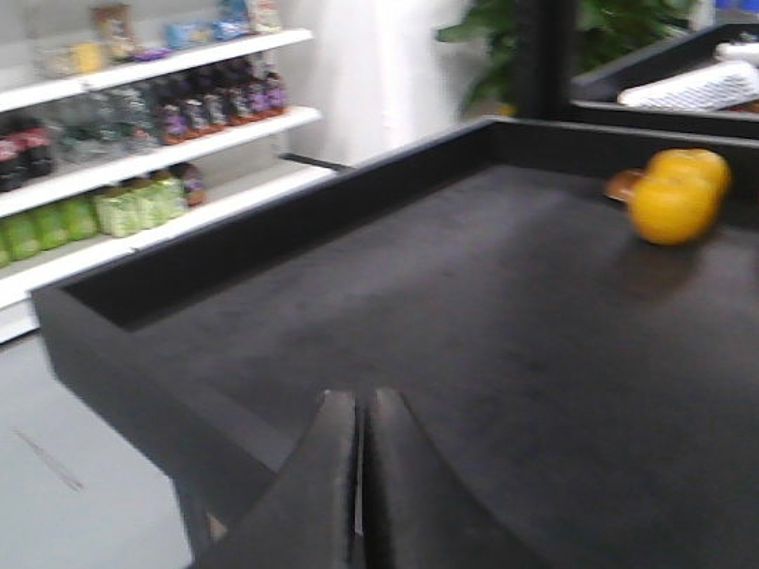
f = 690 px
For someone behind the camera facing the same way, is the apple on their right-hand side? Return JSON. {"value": "yes"}
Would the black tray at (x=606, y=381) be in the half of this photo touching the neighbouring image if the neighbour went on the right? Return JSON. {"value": "yes"}
